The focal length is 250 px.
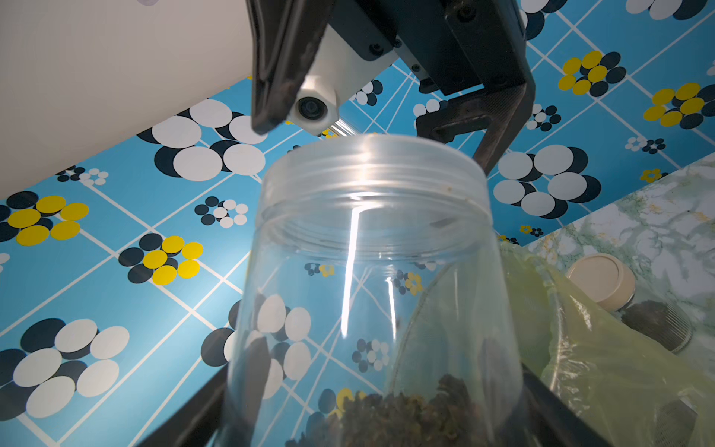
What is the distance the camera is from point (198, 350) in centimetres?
40.6

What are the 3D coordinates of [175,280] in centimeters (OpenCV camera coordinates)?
(-34.0, 11.6, 43.7)

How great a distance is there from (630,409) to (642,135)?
58.5 centimetres

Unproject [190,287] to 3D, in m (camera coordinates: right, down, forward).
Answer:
(-0.317, 0.129, 0.442)

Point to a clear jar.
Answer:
[367,270]

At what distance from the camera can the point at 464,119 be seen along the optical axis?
0.139 metres

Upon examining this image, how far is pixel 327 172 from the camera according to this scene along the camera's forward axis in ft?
0.200

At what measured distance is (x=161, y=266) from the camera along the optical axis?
43.8cm

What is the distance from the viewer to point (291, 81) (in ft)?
0.201

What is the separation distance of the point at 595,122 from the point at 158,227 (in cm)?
89.9

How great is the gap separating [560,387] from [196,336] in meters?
0.490

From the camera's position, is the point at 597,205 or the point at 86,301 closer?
the point at 86,301

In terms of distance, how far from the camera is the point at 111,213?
1.458ft

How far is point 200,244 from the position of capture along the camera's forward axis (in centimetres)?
48.2

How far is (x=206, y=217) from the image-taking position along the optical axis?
511 mm

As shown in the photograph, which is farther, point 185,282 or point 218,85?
point 218,85

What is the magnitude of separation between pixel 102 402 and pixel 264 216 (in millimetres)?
487

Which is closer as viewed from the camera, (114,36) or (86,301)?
(86,301)
